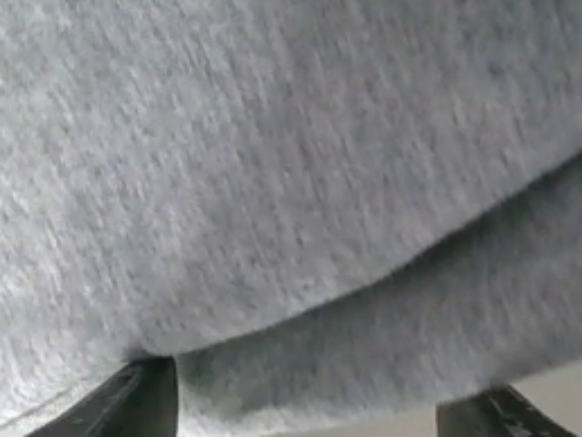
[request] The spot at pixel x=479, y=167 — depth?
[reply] 4 in.
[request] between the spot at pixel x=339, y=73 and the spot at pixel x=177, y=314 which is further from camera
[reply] The spot at pixel x=177, y=314.
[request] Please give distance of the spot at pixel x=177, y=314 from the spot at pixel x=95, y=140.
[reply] 1 in.
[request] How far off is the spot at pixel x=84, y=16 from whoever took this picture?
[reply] 5 in.
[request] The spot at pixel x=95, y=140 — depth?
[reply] 5 in.
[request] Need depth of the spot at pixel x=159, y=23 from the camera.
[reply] 4 in.
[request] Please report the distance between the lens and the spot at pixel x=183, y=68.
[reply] 4 in.
